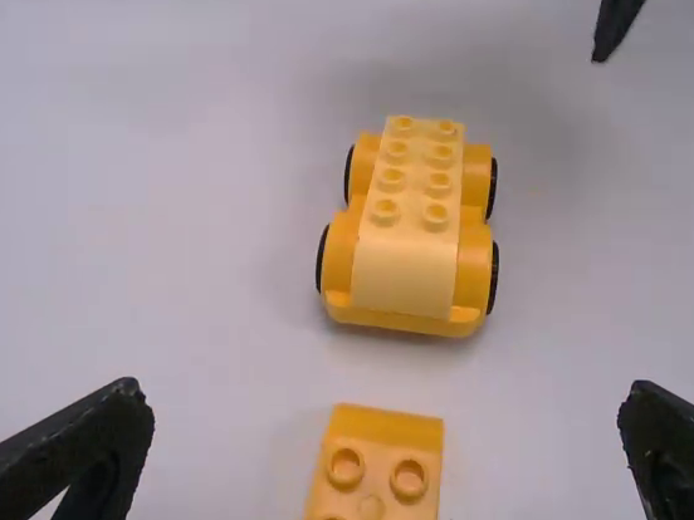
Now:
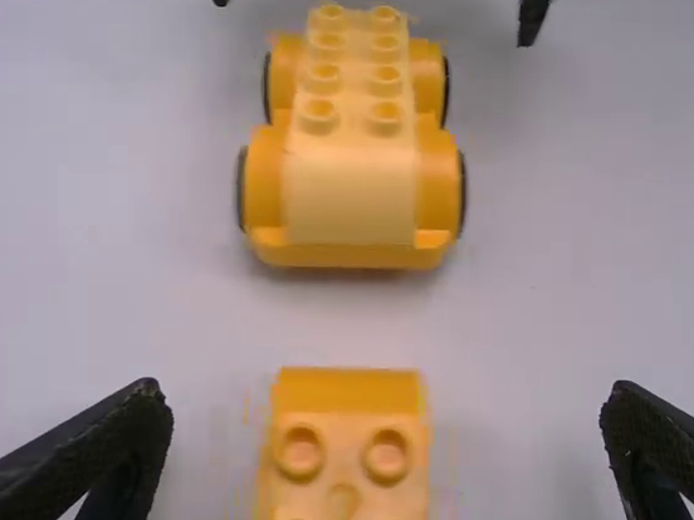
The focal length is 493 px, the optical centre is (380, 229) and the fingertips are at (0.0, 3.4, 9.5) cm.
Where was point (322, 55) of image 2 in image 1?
[392, 161]
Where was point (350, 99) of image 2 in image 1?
[410, 198]
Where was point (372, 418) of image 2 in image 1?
[401, 450]
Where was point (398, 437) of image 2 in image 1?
[419, 468]
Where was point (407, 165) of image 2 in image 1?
[449, 255]
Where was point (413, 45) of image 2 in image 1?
[466, 152]
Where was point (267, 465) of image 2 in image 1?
[319, 474]
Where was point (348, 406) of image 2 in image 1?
[384, 438]
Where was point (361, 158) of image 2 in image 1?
[413, 248]
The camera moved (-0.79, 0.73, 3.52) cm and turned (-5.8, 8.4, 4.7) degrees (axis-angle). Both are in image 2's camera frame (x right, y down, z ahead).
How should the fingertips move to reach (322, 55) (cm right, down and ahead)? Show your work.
In image 1: (392, 161)
Lens distortion: small
Without the rotation = (392, 161) rotated by (5.8, -8.4, -4.7) degrees = (311, 111)
Parallax in y = 111 - 55 = 56 px
Pixels from centre = 111 - 229 = -118 px
Depth = (focal length * move down - pixels from centre * move ahead) / parallax = (493 * 0.73 - (-118) * 3.52) / 56 = (359.89 - (-415.36)) / 56 = 775.25 / 56 = 13.8 cm
Right of the camera = (x - centre x) * depth / focal length = (322 - 380) * 13.8 / 493 = -1.6 cm
Down from the camera = (y - centre y) * depth / focal length = (55 - 229) * 13.8 / 493 = -4.9 cm
From the fingertips = (right, down, depth) - fingertips = (-1.6, -4.9, 13.8) - (0.0, 3.4, 9.5) = (-1.6, -8.3, 4.3) cm
Between the fingers? no
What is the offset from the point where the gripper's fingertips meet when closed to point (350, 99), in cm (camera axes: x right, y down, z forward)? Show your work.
In image 1: (410, 198)
Lens distortion: small
Without the rotation = (410, 198) rotated by (5.8, -8.4, -4.7) degrees = (333, 148)
Parallax in y = 148 - 99 = 49 px
Pixels from centre = 148 - 229 = -81 px
Depth = (focal length * move down - pixels from centre * move ahead) / parallax = (493 * 0.73 - (-81) * 3.52) / 49 = (359.89 - (-285.12)) / 49 = 645.01 / 49 = 13.2 cm
Right of the camera = (x - centre x) * depth / focal length = (350 - 380) * 13.2 / 493 = -0.8 cm
Down from the camera = (y - centre y) * depth / focal length = (99 - 229) * 13.2 / 493 = -3.5 cm
From the fingertips = (right, down, depth) - fingertips = (-0.8, -3.5, 13.2) - (0.0, 3.4, 9.5) = (-0.8, -6.9, 3.7) cm
Between the fingers? no
